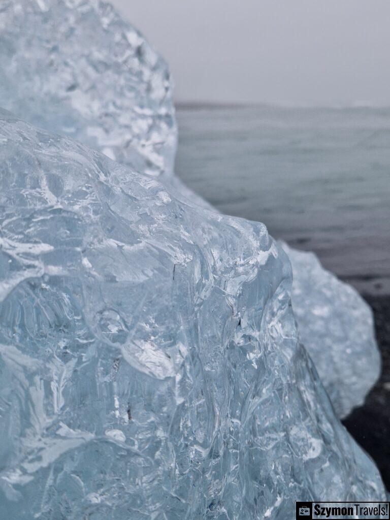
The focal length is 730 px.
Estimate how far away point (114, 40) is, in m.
1.588
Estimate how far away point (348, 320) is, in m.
1.873
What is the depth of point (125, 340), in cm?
110.8
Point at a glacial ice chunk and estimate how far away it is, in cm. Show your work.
Location: (333, 331)
Edges: (282, 242), (362, 403)
Span in pixels = sqrt((362 - 282)^2 + (403 - 242)^2) = 180 px
Physical span ≈ 45.0 cm
Distance = focal length * physical span / span in pixels = 730 * 45.0 / 180 = 182.5 cm
